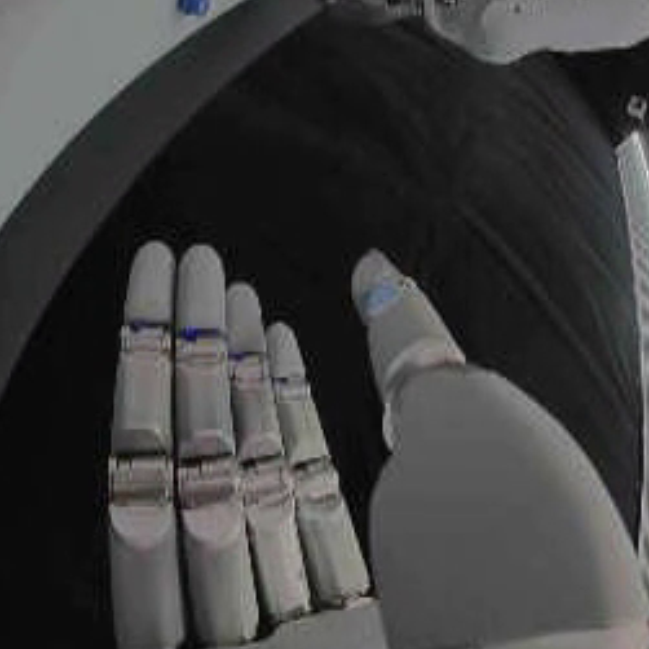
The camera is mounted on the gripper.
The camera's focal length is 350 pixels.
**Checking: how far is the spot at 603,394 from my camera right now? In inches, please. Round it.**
~37 in

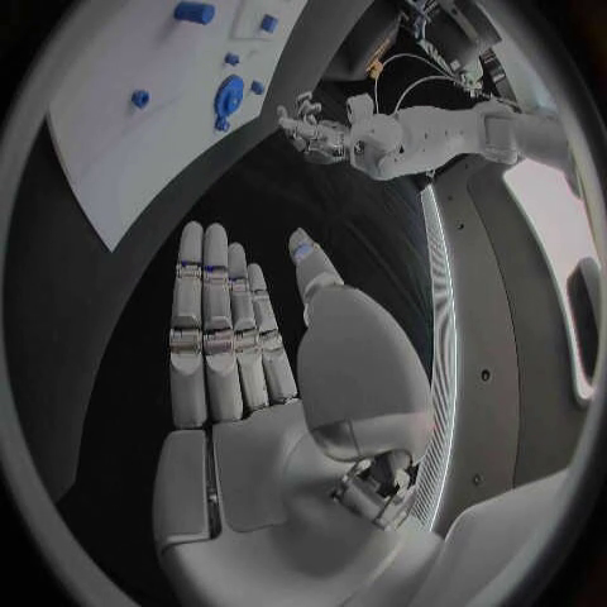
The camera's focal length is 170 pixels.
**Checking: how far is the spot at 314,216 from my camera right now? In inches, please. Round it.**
~32 in

